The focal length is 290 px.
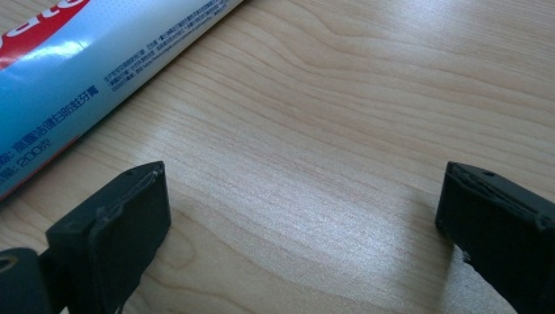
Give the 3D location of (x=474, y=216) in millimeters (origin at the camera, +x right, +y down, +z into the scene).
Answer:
(50, 15, 71)

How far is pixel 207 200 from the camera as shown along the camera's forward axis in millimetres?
102

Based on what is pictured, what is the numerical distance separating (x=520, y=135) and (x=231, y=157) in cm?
11.6

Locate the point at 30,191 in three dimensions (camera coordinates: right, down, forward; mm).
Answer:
(-91, 13, 104)

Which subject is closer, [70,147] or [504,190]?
[504,190]

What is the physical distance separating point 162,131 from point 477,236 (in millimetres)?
111

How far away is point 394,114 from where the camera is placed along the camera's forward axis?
0.389 ft

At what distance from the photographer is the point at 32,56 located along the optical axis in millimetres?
88

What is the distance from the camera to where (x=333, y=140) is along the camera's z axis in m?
0.113

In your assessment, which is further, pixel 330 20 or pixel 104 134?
pixel 330 20

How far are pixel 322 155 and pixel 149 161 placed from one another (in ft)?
0.219

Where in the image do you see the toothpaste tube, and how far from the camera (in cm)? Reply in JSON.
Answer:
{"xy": [92, 59], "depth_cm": 9.7}

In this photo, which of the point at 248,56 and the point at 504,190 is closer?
the point at 504,190

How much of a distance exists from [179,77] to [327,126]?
2.74 inches

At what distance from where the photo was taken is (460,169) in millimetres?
78

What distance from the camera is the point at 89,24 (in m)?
0.098

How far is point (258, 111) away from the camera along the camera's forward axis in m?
0.119

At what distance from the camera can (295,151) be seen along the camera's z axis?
0.364 ft
